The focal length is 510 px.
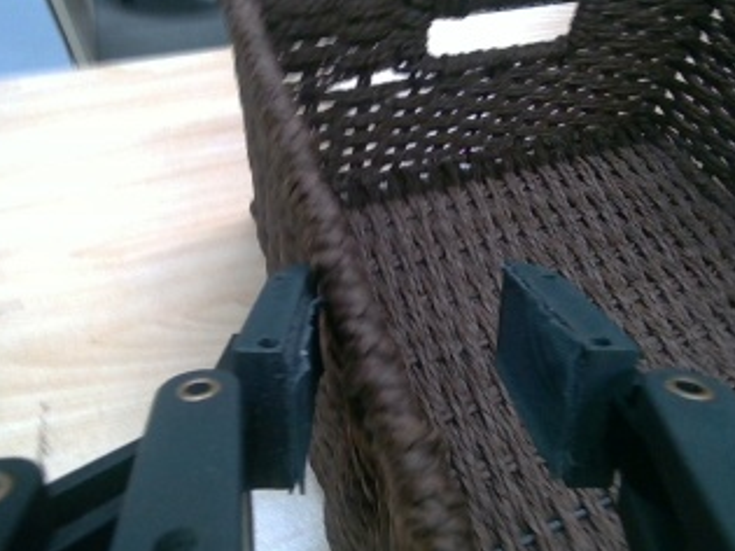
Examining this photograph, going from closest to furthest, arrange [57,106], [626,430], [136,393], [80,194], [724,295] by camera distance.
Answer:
[626,430] < [136,393] < [724,295] < [80,194] < [57,106]

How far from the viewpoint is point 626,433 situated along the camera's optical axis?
0.07m

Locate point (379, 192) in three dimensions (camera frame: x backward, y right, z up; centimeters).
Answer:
(-27.1, 0.6, 4.4)

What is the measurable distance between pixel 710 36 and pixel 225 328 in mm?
290

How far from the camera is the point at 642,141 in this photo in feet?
0.99

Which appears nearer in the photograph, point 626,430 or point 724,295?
point 626,430

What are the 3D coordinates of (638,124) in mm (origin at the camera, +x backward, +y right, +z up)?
(-310, 164, 92)

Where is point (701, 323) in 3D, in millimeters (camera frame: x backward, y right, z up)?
(-232, 152, -22)

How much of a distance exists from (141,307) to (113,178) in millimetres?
96

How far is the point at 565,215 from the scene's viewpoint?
0.881 ft

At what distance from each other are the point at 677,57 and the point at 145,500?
33.7cm

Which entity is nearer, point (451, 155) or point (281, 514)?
point (281, 514)

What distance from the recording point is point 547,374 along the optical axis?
80 mm

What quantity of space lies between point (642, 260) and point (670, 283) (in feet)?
0.06

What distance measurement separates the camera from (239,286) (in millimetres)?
238

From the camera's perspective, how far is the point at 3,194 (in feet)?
0.88

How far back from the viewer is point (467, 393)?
205mm

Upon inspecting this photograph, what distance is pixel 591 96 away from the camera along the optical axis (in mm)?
289

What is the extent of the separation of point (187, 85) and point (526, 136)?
226mm

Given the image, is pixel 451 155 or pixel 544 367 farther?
pixel 451 155

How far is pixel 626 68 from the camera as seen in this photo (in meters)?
0.28

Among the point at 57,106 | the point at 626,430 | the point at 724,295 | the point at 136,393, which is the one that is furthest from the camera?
the point at 57,106

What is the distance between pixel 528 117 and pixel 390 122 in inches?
3.24
